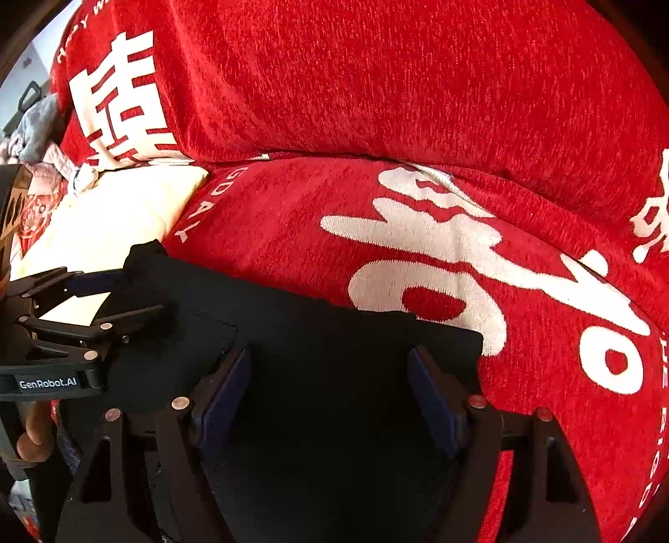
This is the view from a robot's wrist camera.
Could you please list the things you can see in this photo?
I can see red cushions with white characters, a piece of black fabric, a cream-coloured cloth item, some crumpled cloth, part of a hand and two grippers, one labelled GenRobot.AI.
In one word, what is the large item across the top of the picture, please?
Cushion
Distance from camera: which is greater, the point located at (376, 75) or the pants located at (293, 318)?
the point located at (376, 75)
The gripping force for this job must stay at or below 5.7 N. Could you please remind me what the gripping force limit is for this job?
The gripping force limit for this job is 5.7 N.
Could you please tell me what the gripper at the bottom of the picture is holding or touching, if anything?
A piece of black fabric
